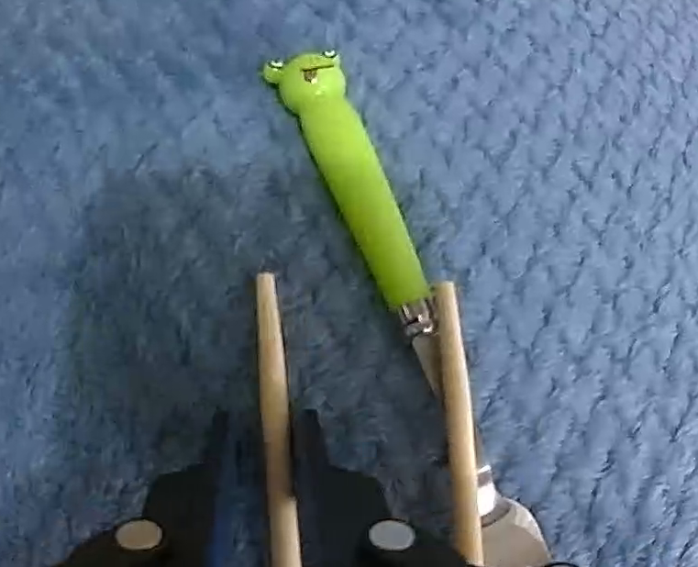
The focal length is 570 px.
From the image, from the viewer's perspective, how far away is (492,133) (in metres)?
0.164

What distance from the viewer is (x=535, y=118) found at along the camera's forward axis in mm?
168

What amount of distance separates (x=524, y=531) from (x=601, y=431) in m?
0.033

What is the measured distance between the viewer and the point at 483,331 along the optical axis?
139 millimetres

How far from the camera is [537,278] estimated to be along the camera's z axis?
14.7 cm

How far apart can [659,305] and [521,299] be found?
0.154 ft

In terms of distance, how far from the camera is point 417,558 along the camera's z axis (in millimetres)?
74

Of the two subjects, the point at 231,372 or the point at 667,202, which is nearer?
the point at 231,372

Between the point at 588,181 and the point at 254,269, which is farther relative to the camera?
the point at 588,181

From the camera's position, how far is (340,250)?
0.143 meters

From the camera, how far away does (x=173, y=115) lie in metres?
0.155

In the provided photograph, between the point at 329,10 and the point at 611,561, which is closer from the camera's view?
the point at 611,561

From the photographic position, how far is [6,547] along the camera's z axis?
0.105m

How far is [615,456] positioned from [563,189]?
0.077 metres

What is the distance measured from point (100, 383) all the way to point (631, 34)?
228mm

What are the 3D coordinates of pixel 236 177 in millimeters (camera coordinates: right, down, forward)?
(-30, -29, 148)

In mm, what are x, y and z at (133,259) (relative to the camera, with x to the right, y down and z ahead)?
(-55, -6, 136)
